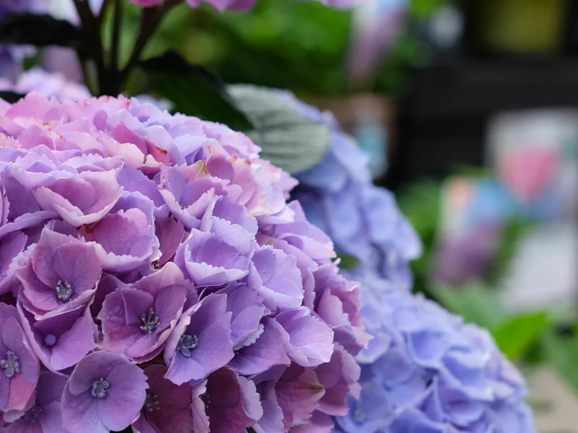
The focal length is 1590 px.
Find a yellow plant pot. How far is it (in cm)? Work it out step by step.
Location: (522, 14)
Opposite edges: (477, 26), (564, 3)
Span in pixels = sqrt((564 - 477)^2 + (26 - 3)^2) = 90 px
Actual span: about 11.9 cm
Distance from the camera = focal length * actual span / span in pixels = 1590 * 11.9 / 90 = 210.2 cm
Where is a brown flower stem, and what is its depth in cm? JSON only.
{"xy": [147, 32], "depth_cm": 68.3}
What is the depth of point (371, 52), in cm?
161.2
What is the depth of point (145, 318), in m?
0.492
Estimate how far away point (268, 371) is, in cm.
50.6
